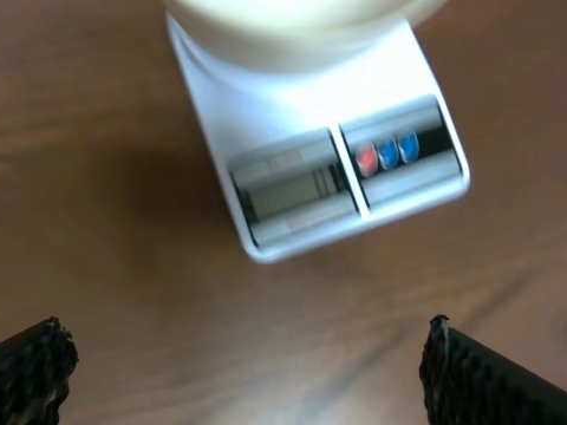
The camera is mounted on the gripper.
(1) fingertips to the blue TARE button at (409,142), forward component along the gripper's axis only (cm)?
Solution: 16.4 cm
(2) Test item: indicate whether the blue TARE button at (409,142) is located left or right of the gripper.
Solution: Right
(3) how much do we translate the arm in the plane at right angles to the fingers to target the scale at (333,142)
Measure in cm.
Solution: 5.1 cm right; 0.8 cm up
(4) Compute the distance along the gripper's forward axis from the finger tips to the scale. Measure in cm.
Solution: 16.0 cm
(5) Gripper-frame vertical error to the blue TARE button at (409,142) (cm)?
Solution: 0.7 cm up
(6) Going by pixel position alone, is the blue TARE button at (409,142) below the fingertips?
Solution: No
